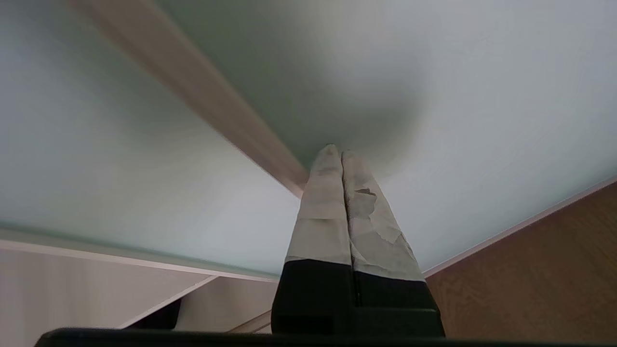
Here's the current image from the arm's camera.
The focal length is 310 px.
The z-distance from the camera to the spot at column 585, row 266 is 81 cm.
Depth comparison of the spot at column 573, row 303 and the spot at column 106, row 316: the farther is the spot at column 573, row 303.
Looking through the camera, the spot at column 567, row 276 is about 81 cm away.
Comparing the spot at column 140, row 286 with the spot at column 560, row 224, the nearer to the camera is the spot at column 140, row 286.
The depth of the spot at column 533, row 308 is 80 cm.
